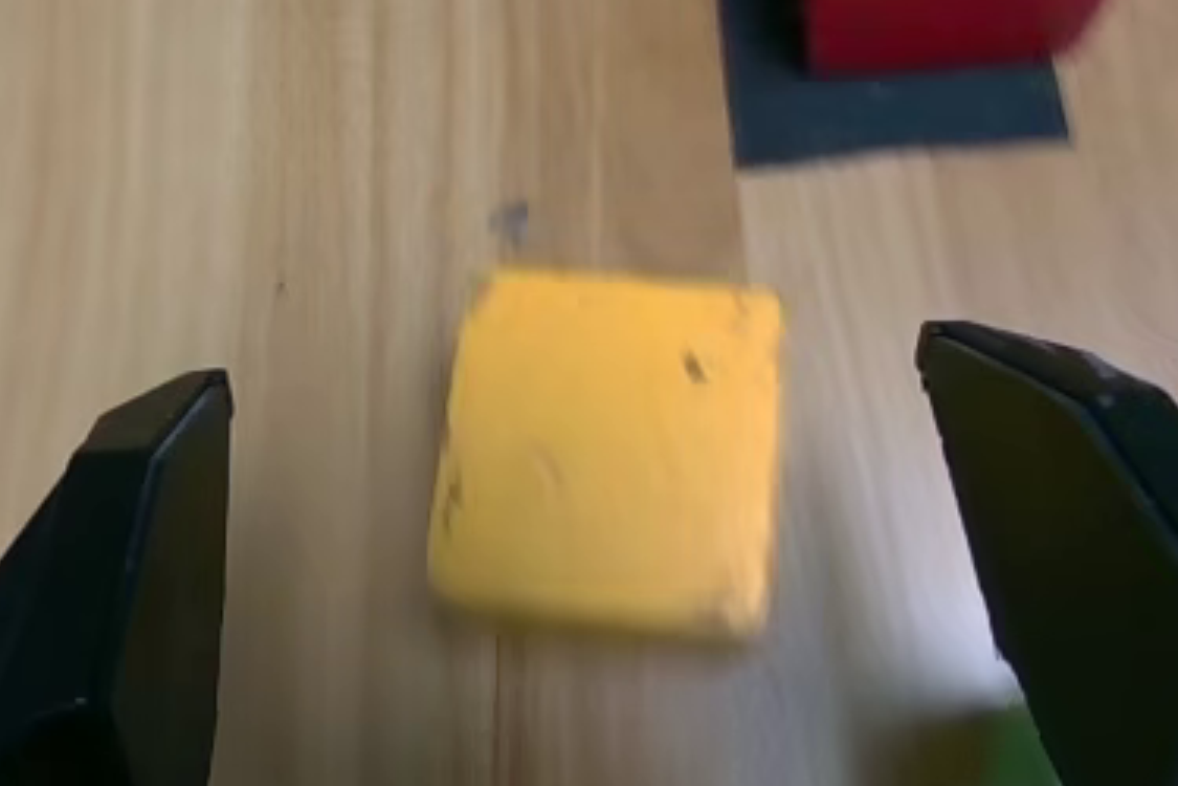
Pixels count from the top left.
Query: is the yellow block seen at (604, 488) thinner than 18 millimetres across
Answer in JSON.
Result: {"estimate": false}
